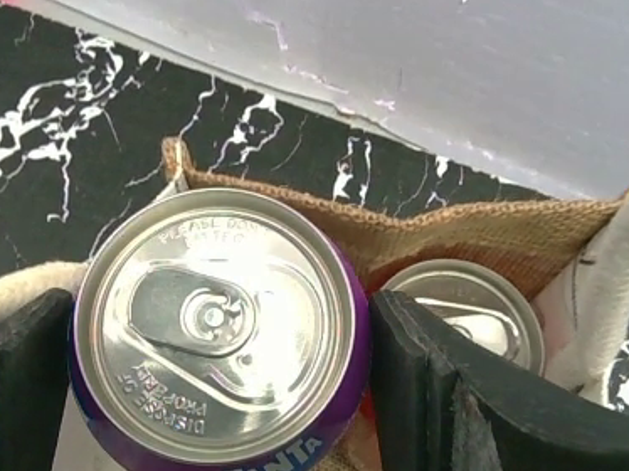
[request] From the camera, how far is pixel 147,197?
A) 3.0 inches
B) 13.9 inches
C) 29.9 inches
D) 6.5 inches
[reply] B
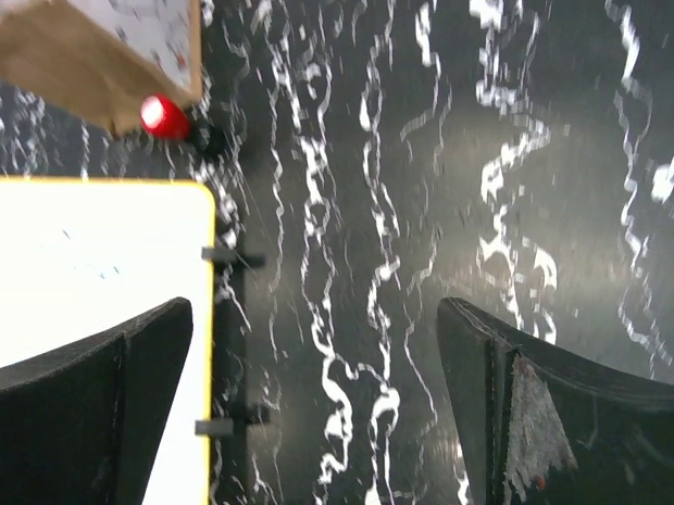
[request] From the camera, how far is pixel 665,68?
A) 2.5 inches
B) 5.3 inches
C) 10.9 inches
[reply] C
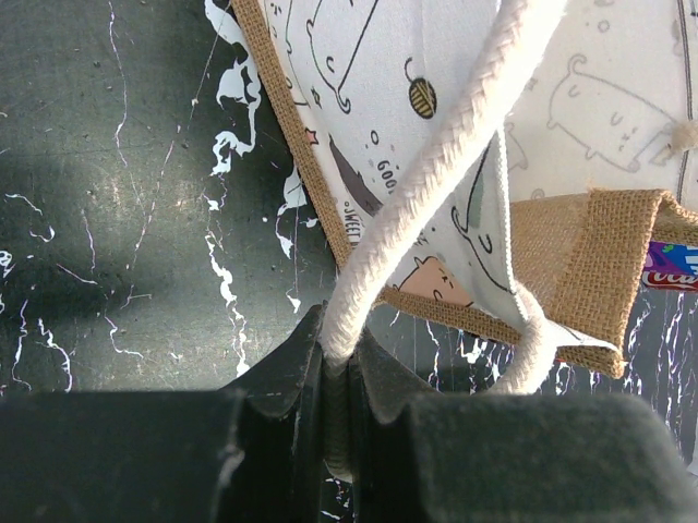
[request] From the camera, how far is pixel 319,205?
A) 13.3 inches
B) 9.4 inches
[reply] B
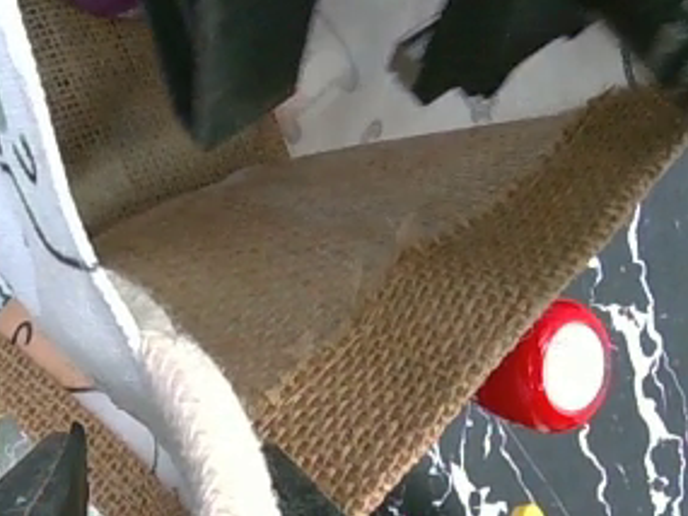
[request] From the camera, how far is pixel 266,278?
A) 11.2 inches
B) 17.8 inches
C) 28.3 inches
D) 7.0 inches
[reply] D
